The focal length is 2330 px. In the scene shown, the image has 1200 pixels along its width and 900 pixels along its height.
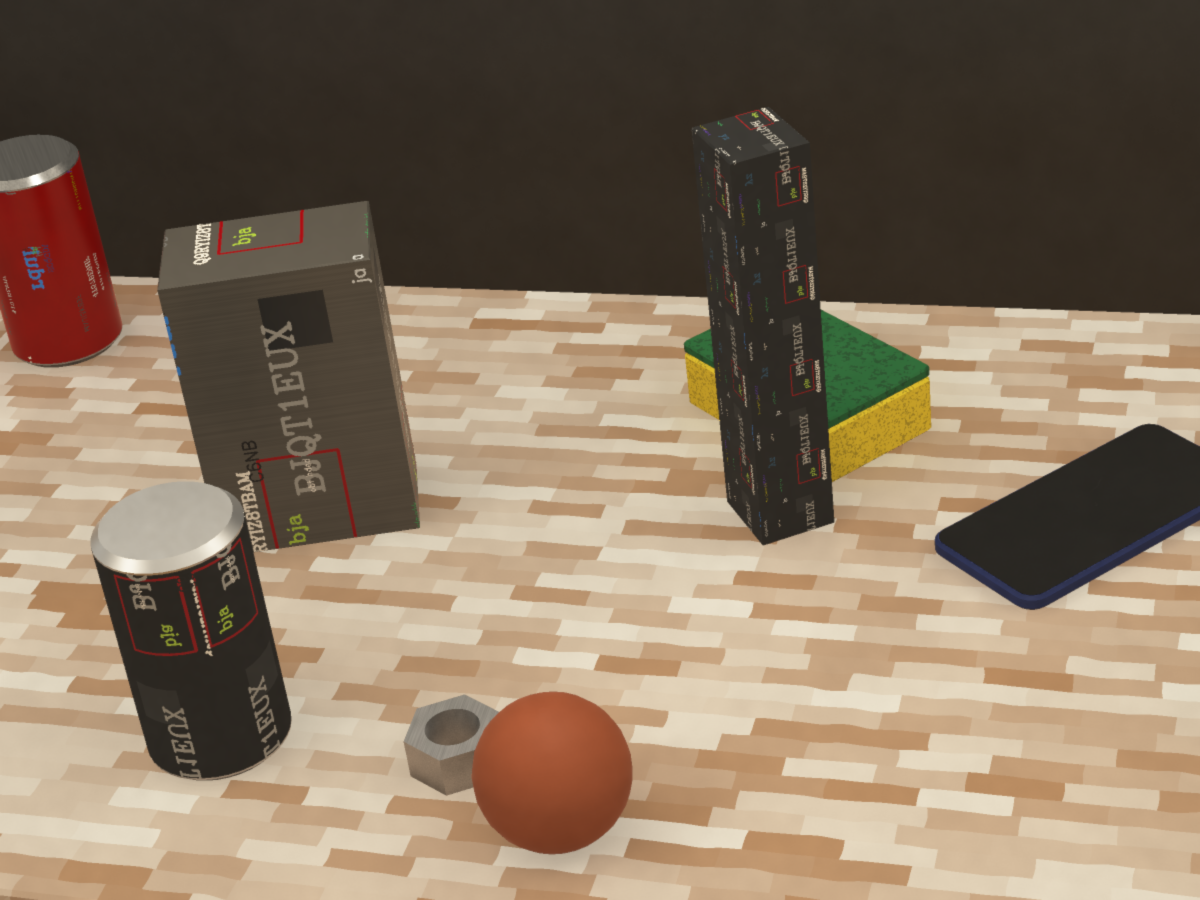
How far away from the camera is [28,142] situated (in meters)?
1.337

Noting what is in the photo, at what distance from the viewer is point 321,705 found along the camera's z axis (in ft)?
3.524

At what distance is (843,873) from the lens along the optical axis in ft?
3.106

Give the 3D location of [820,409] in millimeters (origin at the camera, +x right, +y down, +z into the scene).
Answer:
(105, -19, 1111)

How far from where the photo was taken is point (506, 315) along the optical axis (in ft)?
4.453

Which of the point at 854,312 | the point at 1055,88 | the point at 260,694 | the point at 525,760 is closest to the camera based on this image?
the point at 525,760

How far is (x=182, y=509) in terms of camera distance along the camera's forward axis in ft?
3.283

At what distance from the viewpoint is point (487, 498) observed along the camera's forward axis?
3.940 feet

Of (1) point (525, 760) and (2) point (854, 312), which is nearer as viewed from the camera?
(1) point (525, 760)

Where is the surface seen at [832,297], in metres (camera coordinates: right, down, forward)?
(0.153, -0.101, 1.537)

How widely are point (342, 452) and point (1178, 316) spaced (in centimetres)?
46.6

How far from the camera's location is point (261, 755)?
1037 millimetres

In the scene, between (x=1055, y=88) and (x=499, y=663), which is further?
(x=1055, y=88)

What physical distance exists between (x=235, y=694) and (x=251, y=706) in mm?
12

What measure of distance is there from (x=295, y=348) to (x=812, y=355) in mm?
248

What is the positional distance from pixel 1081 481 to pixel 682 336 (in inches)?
10.58

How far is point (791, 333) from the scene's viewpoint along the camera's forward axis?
108.3cm

